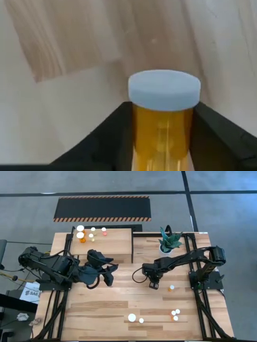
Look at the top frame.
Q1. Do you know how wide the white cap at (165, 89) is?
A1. 26mm or so.

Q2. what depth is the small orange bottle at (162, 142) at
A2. The small orange bottle at (162, 142) sits about 93mm away.

